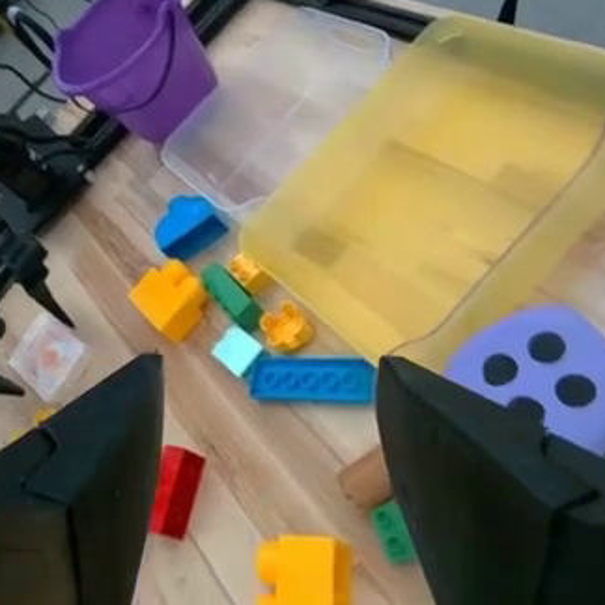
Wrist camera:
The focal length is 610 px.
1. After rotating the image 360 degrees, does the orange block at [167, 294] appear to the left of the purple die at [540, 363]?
yes
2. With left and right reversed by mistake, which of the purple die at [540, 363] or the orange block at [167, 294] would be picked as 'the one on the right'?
the orange block
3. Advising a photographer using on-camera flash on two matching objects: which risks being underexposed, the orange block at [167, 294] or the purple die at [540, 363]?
the orange block
